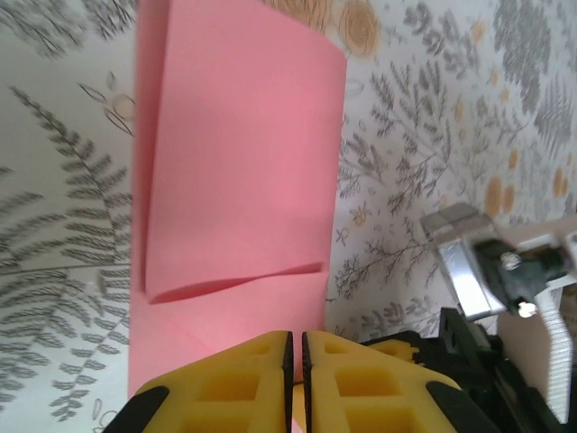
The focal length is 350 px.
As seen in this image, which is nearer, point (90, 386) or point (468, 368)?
point (90, 386)

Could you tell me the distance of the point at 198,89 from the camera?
127mm

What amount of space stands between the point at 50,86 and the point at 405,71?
0.596 feet

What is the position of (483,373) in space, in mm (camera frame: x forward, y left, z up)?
(139, -77, -63)

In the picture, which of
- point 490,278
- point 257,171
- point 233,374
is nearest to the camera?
point 233,374

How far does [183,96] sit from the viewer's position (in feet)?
0.404

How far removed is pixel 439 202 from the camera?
10.01 inches

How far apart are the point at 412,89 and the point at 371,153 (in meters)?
0.055

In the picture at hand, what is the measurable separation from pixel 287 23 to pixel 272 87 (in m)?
0.028

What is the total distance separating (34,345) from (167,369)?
0.045 metres

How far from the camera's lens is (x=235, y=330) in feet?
0.482

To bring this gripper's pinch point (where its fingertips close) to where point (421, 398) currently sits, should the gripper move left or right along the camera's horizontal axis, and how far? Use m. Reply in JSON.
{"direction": "right", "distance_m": 0.020}

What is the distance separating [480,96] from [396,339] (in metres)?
0.212

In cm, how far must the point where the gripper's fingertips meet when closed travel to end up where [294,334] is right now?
7.9

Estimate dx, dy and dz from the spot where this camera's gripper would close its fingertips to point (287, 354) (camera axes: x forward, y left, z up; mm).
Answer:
(-18, 3, 5)

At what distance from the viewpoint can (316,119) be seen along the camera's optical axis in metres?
0.166

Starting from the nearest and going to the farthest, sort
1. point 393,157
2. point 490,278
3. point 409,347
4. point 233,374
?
1. point 233,374
2. point 490,278
3. point 409,347
4. point 393,157

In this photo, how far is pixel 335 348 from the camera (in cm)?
7.9

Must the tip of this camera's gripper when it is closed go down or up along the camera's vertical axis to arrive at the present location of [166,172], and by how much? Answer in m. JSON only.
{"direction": "up", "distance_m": 0.050}

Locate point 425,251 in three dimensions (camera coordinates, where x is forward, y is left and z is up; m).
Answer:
(0.249, -0.095, -0.024)

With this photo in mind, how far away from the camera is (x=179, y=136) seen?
0.408 ft

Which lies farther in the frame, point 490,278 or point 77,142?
point 490,278

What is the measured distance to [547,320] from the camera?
0.124 metres

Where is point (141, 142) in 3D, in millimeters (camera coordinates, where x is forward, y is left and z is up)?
(116, 50, 25)

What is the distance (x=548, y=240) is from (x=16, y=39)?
173 mm

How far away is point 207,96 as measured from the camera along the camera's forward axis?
5.09 inches

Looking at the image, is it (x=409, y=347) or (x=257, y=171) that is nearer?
(x=257, y=171)
